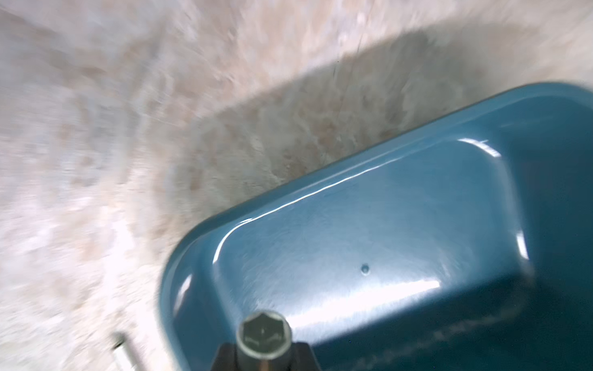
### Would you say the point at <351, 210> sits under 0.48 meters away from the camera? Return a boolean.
True

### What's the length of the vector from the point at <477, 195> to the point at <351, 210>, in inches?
approx 3.4 inches

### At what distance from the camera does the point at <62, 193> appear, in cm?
Its depth is about 18.3 centimeters.

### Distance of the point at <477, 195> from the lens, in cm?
About 20.6 centimeters from the camera.

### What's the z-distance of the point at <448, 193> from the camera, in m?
Approximately 0.204 meters.

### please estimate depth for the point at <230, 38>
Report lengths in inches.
7.3 inches or so.

